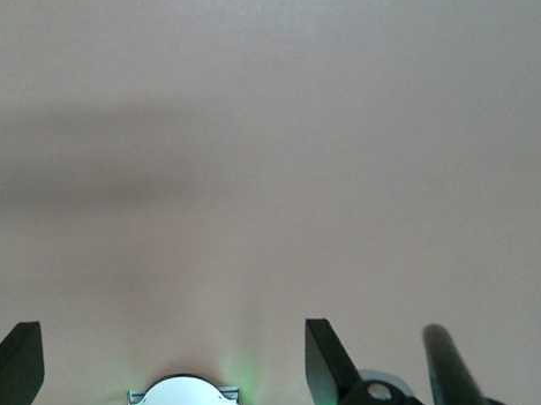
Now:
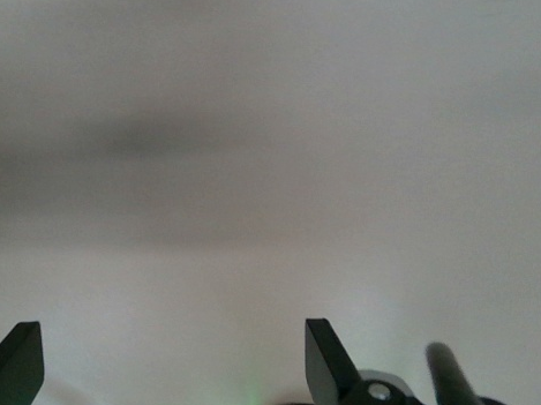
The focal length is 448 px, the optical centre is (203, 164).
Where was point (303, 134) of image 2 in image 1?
[172, 142]
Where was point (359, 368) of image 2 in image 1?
[223, 335]
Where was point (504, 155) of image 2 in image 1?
[298, 157]
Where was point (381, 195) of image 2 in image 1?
[226, 186]
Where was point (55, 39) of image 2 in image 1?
[4, 70]
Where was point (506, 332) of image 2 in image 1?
[321, 294]
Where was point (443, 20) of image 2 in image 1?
[251, 70]
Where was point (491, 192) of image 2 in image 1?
[295, 183]
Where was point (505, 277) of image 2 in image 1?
[313, 248]
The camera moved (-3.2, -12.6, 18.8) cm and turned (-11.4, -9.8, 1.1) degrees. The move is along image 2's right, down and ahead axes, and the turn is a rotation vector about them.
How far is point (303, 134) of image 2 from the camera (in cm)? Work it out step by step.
Same point in image 1: (172, 142)
Lens distortion: small
Corrected for the turn = (172, 142) rotated by (11.4, 9.8, -1.1) degrees = (248, 50)
Shift in y = 50 - 134 = -84 px
Pixels from centre = 50 - 164 = -114 px
Depth = (focal length * move down - pixels from centre * move ahead) / shift = (448 * (-12.6) - (-114) * 18.8) / (-84) = (-5644.8 - (-2143.2)) / (-84) = -3501.6 / (-84) = 41.7 cm
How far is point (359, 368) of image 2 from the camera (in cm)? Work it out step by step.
Same point in image 1: (223, 335)
Lens distortion: small
Corrected for the turn = (223, 335) rotated by (11.4, 9.8, -1.1) degrees = (301, 240)
Shift in y = 240 - 368 = -128 px
Pixels from centre = 240 - 164 = 76 px
Depth = (focal length * move down - pixels from centre * move ahead) / shift = (448 * (-12.6) - 76 * 18.8) / (-128) = (-5644.8 - 1428.8) / (-128) = -7073.6 / (-128) = 55.3 cm
